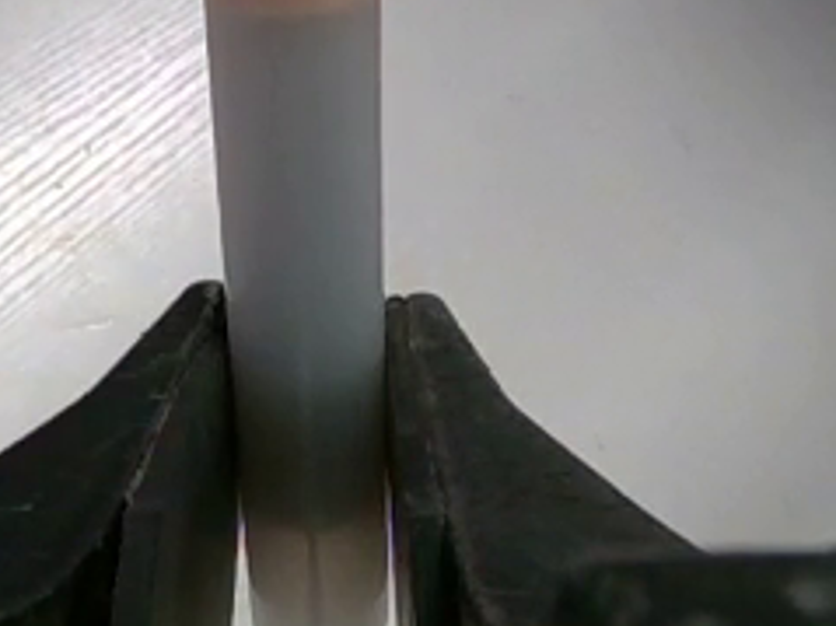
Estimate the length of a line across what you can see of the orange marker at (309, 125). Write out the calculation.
True size ≈ 1.4 cm
Endpoints: (216, 126), (381, 125)
Apparent size = √((381 - 216)² + (126 - 125)²) = 165 px
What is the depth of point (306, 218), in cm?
11.5
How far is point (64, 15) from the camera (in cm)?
43.7
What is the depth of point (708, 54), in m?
0.51
